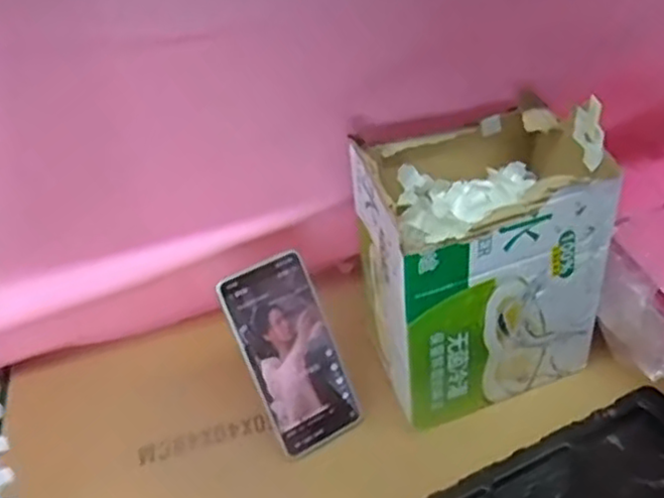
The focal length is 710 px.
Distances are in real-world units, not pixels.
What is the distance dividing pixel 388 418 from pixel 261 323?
175 millimetres

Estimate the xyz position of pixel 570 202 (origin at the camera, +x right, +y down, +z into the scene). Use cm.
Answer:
(18.0, -3.5, 52.4)

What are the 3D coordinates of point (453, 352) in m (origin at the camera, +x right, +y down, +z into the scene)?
(0.099, 0.084, 0.573)

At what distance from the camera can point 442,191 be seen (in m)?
0.648

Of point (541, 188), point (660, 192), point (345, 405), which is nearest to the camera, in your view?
point (541, 188)

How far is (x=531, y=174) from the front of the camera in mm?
662

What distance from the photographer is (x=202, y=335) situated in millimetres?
826

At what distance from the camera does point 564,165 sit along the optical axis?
64.2 cm

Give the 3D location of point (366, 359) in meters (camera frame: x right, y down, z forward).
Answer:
(0.034, 0.109, 0.700)

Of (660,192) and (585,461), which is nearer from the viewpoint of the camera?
(585,461)

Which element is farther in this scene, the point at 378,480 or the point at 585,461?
the point at 378,480

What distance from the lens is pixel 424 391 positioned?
585 mm

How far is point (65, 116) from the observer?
2.114 ft

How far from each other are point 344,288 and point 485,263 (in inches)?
10.46

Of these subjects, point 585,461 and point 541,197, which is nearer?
point 541,197

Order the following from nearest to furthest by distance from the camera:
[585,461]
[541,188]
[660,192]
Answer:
[541,188] < [585,461] < [660,192]

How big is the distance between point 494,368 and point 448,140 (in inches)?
7.98

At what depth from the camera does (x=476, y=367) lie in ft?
1.959

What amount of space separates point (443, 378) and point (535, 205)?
167 millimetres

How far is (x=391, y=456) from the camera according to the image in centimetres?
68.2

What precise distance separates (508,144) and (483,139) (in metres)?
0.025

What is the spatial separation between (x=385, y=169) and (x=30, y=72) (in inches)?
12.16

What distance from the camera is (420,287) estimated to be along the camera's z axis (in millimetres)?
519
